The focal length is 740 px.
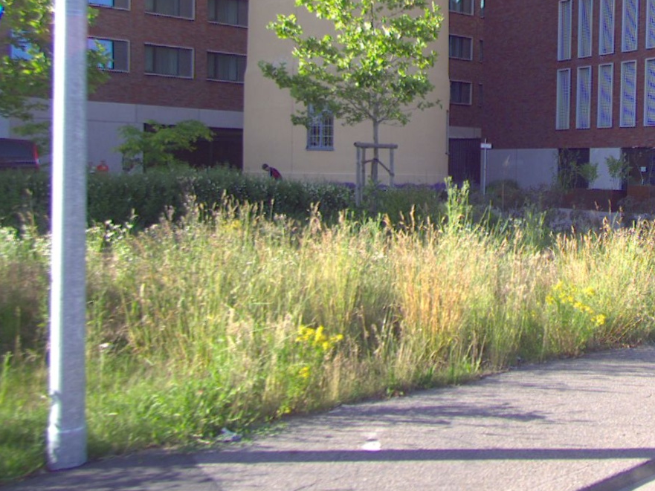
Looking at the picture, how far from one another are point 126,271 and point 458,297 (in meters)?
3.01

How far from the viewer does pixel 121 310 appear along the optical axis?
6.76 meters

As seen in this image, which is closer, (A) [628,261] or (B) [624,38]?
(A) [628,261]

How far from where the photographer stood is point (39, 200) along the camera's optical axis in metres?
12.5

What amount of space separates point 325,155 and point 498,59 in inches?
616

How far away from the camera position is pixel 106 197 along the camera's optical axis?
13036mm

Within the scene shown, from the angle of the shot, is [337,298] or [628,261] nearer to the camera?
[337,298]

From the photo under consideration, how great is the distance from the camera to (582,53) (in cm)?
3408

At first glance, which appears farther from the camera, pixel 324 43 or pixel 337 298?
pixel 324 43

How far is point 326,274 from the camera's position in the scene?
246 inches

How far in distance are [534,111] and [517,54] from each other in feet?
11.1

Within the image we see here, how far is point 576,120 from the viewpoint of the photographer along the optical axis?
114 feet

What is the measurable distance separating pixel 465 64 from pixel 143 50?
20656 mm

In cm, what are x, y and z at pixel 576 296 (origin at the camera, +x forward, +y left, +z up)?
(630, -219, -44)

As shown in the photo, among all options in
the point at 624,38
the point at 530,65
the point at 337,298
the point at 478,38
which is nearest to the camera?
the point at 337,298

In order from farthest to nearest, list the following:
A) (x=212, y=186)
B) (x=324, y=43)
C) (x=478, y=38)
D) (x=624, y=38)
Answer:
(x=478, y=38)
(x=624, y=38)
(x=212, y=186)
(x=324, y=43)

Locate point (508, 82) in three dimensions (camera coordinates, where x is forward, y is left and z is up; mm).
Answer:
(38819, -9811, 8560)

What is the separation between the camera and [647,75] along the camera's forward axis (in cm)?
3082

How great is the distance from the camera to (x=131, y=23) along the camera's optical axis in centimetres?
3857

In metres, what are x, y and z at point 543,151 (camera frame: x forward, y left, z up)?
(36.79, -11.15, 4.65)

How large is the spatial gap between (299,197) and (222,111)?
90.6ft

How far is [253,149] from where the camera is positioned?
30.9m

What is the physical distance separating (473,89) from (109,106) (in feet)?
78.1
